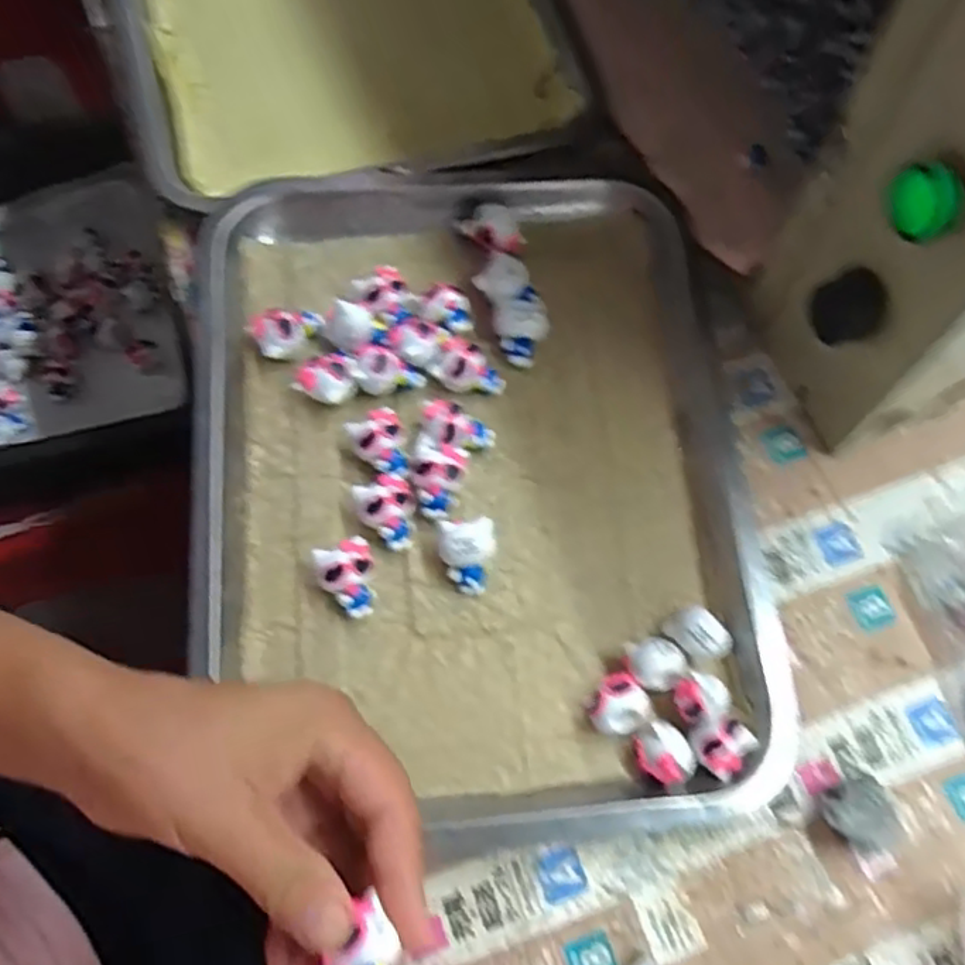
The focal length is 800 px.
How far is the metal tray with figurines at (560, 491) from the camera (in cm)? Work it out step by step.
Opposite edges: (458, 181), (458, 863)
Actual span ≈ 33.7 cm
Span in pixels = 863 - 181 = 682 px
Depth = focal length * actual span / span in pixels = 800 * 33.7 / 682 = 39.5 cm
